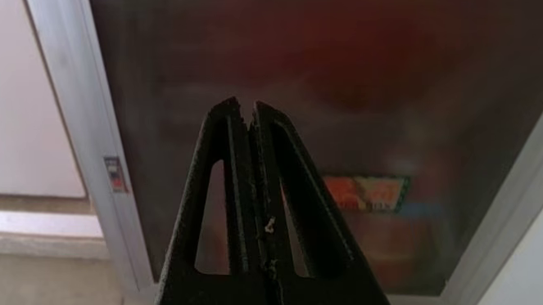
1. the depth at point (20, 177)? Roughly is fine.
111 centimeters.
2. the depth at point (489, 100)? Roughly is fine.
65 centimeters.
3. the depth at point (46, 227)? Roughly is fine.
121 centimeters.
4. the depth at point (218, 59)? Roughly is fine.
61 centimeters.
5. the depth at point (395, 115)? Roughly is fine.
67 centimeters.
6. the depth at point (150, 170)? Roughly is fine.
77 centimeters.
